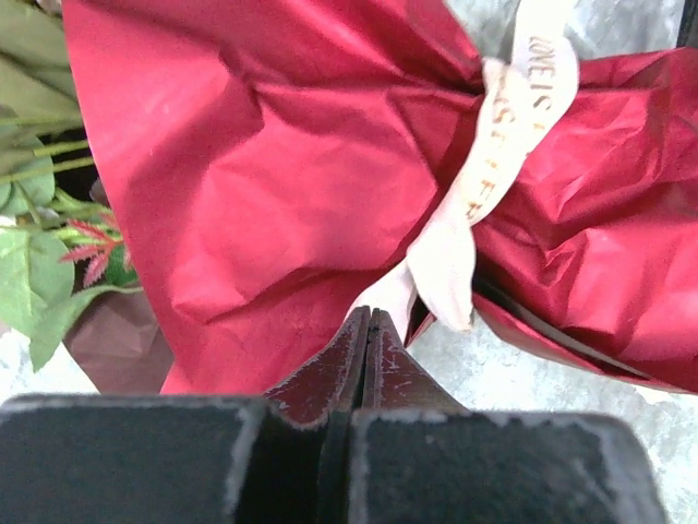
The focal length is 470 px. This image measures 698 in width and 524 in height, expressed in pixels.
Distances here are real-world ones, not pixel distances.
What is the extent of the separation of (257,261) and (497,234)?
8.6cm

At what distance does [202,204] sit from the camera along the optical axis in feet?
0.519

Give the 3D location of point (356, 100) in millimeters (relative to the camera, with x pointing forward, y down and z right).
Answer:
(157, -53, 3)

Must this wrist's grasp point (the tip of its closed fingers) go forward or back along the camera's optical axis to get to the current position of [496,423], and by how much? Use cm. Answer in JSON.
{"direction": "back", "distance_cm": 11.7}

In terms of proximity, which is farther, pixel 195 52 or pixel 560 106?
pixel 560 106

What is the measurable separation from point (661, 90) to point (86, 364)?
0.909 feet

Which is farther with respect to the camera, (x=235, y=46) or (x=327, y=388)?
(x=235, y=46)

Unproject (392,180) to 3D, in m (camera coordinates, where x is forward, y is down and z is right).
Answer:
(0.161, -0.028, 0.015)

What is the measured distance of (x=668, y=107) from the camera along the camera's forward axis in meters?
0.180

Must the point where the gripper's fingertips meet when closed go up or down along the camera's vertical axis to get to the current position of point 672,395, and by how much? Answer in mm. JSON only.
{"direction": "down", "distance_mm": 52}

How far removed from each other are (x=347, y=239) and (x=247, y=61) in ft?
0.215

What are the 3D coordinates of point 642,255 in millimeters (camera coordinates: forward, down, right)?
(164, -2, 109)

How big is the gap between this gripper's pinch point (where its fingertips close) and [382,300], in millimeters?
10

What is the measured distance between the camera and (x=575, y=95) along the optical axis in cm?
16.6

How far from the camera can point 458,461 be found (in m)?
0.031

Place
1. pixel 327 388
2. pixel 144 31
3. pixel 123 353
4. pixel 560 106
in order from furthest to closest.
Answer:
pixel 123 353 > pixel 560 106 > pixel 144 31 > pixel 327 388

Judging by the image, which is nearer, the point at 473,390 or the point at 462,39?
the point at 462,39

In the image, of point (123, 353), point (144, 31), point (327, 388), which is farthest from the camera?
point (123, 353)

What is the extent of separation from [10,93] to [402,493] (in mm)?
189

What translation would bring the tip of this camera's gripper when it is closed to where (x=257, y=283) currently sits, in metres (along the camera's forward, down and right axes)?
(0.016, -0.011, -0.039)

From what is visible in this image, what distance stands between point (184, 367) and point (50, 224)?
7.8cm

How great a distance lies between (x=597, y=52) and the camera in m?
0.226

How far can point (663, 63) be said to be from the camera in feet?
0.596

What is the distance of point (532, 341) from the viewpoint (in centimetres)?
16.8

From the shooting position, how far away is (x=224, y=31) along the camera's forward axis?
153 millimetres

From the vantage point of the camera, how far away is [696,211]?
166mm

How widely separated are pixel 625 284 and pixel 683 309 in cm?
2.3
